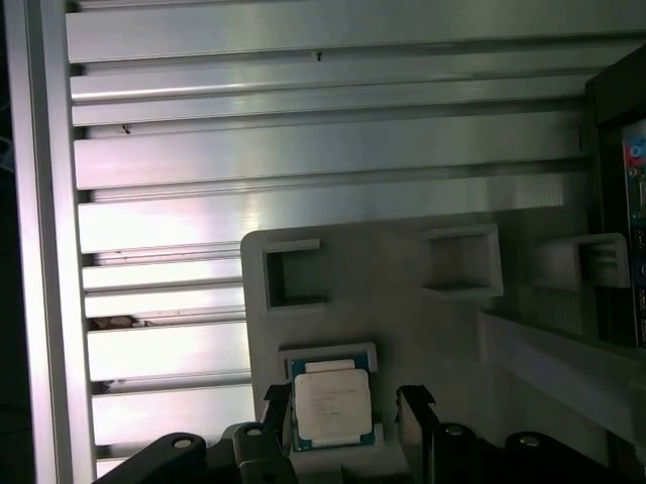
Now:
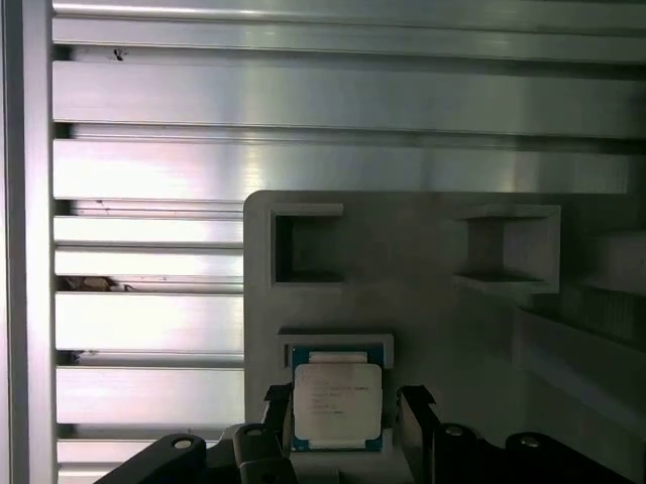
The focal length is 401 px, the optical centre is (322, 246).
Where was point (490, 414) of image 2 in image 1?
[466, 405]
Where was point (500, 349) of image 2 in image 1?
[469, 347]
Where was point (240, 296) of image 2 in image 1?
[244, 322]
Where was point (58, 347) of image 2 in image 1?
[92, 379]
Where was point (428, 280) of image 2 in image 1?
[401, 294]
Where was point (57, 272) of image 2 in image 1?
[87, 315]
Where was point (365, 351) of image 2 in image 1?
[352, 358]
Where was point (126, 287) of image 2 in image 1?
[146, 323]
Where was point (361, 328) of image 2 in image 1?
[348, 340]
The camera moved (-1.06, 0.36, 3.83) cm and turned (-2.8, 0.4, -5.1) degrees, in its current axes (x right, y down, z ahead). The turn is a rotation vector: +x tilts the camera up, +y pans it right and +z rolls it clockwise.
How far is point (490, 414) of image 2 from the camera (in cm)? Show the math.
In image 1: (466, 405)
Lens distortion: small
With the camera's turn undone = (466, 405) rotated by (2.8, -0.4, 5.1) degrees = (447, 394)
Disparity in x = 447 - 490 = -43 px
Pixels from centre = 447 - 322 = 125 px
Depth = (focal length × move right - pixels from centre × move ahead) / disparity = (401 × (-1.06) - 125 × 3.83) / (-43) = (-425.06 - 478.75) / (-43) = -903.81 / (-43) = 21.0 cm
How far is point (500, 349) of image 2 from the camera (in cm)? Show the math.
In image 1: (469, 347)
Lens distortion: small
With the camera's turn undone = (469, 347) rotated by (2.8, -0.4, 5.1) degrees = (456, 339)
Disparity in x = 456 - 500 = -44 px
Pixels from centre = 456 - 322 = 134 px
Depth = (focal length × move right - pixels from centre × move ahead) / disparity = (401 × (-1.06) - 134 × 3.83) / (-44) = (-425.06 - 513.22) / (-44) = -938.28 / (-44) = 21.3 cm
